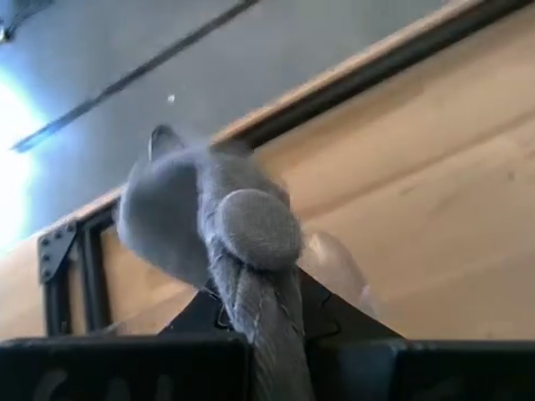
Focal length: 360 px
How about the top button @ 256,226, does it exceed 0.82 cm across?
Yep.
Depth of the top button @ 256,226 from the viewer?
7.3 cm.
